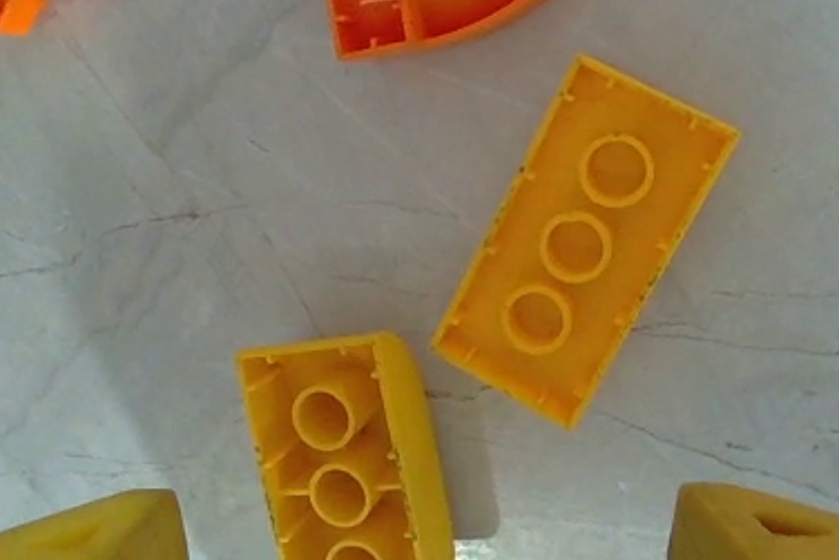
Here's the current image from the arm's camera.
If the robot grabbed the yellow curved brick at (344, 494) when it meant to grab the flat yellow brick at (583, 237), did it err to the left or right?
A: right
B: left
B

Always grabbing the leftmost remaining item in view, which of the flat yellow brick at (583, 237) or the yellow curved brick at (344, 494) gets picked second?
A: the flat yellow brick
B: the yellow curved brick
A

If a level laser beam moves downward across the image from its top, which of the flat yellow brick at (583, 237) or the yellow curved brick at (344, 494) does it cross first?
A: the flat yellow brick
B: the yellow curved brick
A

